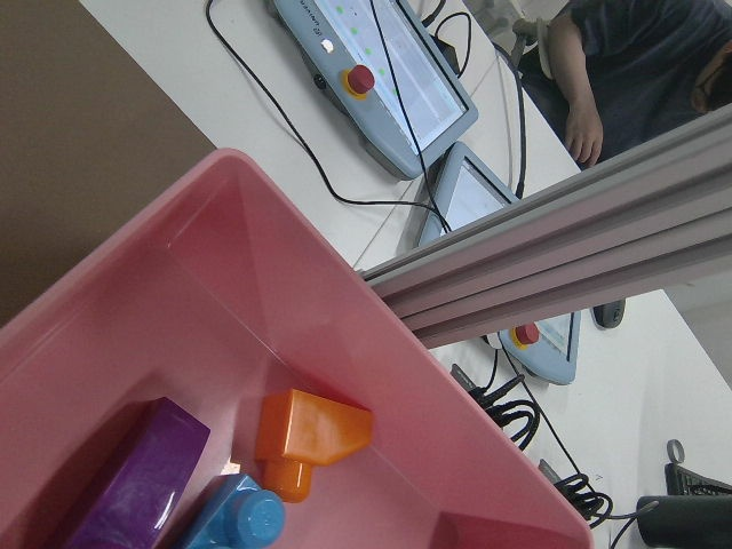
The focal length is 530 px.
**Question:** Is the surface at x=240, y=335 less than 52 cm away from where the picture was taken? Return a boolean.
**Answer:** True

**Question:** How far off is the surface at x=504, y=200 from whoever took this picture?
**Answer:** Looks like 74.2 cm.

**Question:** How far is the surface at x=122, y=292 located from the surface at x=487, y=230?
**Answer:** Just about 20.1 cm.

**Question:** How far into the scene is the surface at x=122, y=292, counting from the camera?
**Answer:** Approximately 29.0 cm.

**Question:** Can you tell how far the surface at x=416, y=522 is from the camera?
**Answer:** The surface at x=416, y=522 sits about 37.6 cm away.

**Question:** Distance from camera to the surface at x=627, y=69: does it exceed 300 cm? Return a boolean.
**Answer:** False

